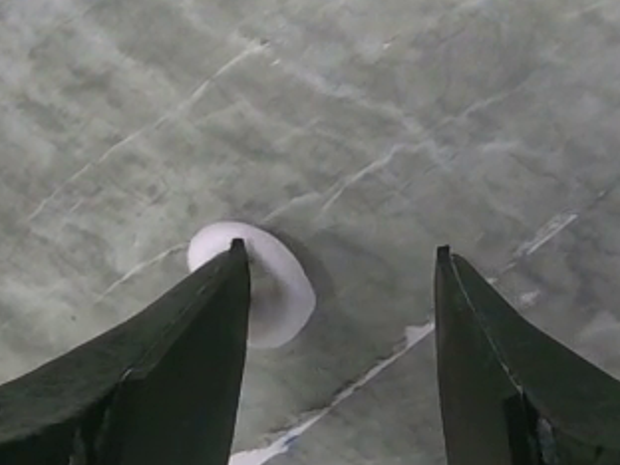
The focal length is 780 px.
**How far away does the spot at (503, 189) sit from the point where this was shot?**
15.0 centimeters.

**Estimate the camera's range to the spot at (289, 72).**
15.0 centimeters.

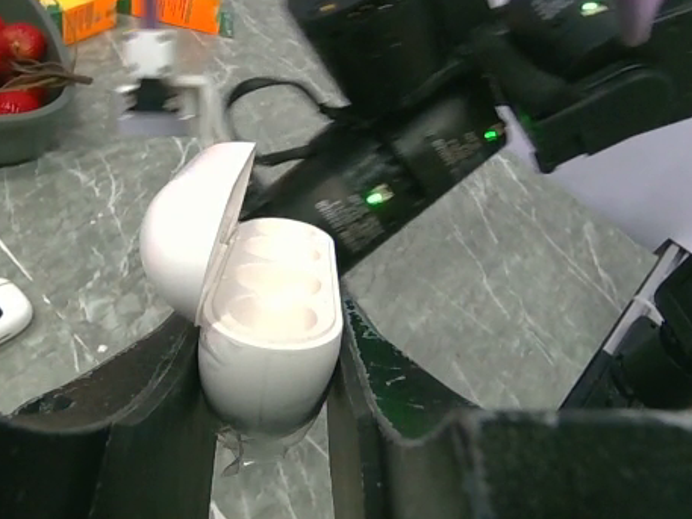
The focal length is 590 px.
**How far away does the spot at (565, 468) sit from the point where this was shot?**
3.4 centimeters.

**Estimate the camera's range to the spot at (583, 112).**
23.7 centimeters.

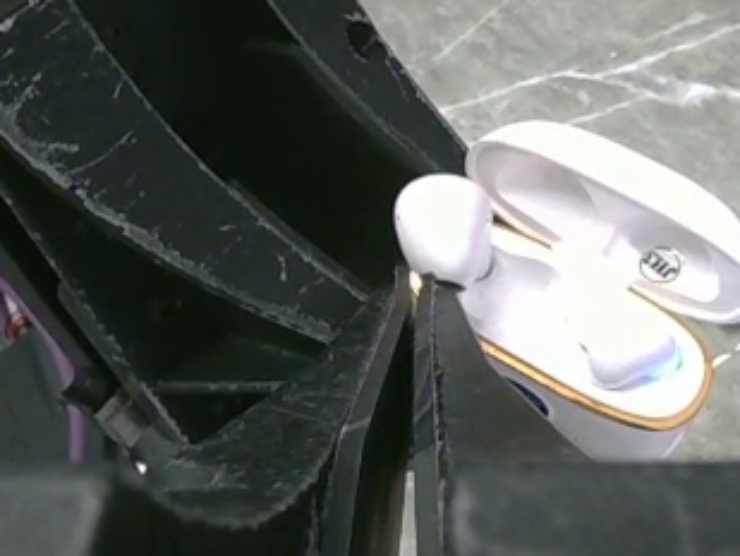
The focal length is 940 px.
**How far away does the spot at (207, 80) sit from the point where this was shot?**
17.9 centimeters.

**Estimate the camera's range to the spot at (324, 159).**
18.5 centimeters.

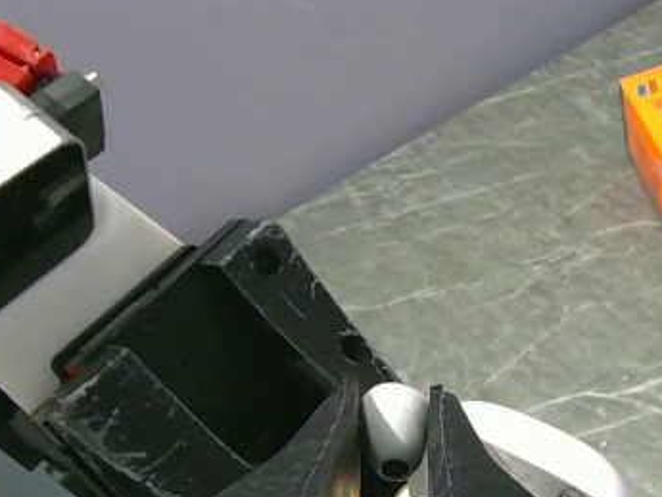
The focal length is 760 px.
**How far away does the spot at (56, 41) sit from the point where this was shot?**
62.4 centimeters.

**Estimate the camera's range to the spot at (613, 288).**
52.4 centimeters.

